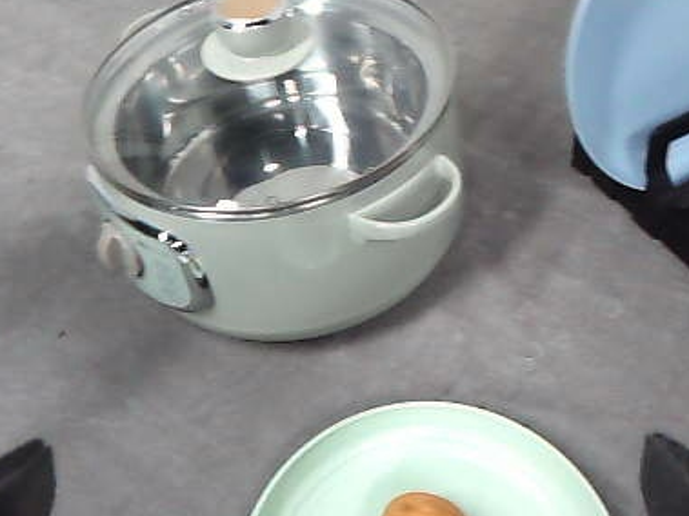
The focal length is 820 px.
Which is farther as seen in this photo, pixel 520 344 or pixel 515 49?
pixel 515 49

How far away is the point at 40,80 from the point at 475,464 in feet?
1.880

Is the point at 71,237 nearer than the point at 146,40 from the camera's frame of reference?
No

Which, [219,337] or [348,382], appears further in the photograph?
[219,337]

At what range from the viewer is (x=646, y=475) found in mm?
111

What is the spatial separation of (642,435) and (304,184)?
0.965 ft

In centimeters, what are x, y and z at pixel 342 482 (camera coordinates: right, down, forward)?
(-0.1, 13.0, 47.5)

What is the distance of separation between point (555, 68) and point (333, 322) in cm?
34.3

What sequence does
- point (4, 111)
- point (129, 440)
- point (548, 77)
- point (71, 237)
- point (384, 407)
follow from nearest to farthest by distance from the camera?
point (384, 407)
point (129, 440)
point (71, 237)
point (548, 77)
point (4, 111)

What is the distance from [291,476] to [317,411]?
61mm

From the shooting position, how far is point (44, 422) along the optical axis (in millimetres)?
541

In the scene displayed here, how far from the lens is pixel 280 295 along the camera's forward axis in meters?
0.496

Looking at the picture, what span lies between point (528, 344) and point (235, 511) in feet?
0.698

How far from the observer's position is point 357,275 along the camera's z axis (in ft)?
1.629

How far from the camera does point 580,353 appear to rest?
1.727 feet

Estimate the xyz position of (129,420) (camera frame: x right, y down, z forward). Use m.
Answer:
(-0.139, 0.106, 0.534)

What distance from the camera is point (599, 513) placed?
17.05 inches

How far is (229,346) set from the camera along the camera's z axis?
56.3cm

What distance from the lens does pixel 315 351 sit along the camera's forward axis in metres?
0.551

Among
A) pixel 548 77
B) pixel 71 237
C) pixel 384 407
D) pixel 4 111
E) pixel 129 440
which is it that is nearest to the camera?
pixel 384 407

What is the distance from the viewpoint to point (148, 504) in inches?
19.45

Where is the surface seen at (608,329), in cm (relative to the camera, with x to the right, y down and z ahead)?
(17.2, 4.7, 53.6)

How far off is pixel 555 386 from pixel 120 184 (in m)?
0.294
